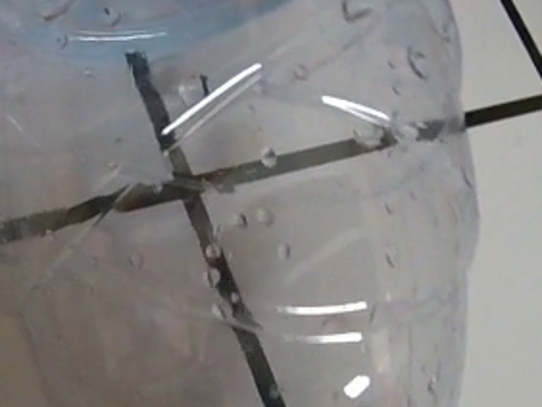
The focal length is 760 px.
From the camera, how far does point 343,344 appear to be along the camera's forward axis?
0.458 feet

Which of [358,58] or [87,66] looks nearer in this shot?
[87,66]

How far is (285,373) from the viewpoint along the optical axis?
0.434ft

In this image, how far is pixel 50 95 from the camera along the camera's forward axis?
136 millimetres

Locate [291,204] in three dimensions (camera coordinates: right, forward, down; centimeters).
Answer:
(0.4, 14.6, 0.0)

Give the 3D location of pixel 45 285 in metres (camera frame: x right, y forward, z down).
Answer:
(-0.038, 0.123, 0.013)

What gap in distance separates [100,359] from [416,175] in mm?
77

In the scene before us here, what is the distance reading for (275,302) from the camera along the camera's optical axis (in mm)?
137

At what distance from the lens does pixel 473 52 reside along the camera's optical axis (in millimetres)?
189

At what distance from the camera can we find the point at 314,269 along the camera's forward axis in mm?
143

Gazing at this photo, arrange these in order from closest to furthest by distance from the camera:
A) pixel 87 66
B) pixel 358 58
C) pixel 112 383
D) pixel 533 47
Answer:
pixel 112 383, pixel 87 66, pixel 358 58, pixel 533 47

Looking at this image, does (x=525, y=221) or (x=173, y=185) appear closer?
(x=173, y=185)

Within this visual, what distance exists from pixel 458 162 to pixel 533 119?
2.9cm

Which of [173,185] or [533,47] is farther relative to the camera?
[533,47]

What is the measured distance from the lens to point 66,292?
0.123m

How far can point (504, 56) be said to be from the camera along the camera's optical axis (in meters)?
0.192

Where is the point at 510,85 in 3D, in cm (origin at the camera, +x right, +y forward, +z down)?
(5.6, 18.9, -2.7)

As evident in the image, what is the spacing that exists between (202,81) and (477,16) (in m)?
0.080

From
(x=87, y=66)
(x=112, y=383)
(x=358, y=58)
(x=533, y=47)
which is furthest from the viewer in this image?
(x=533, y=47)

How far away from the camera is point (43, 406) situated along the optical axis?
0.118 meters

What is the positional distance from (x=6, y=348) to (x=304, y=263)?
0.183 feet

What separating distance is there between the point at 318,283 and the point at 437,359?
0.029 metres
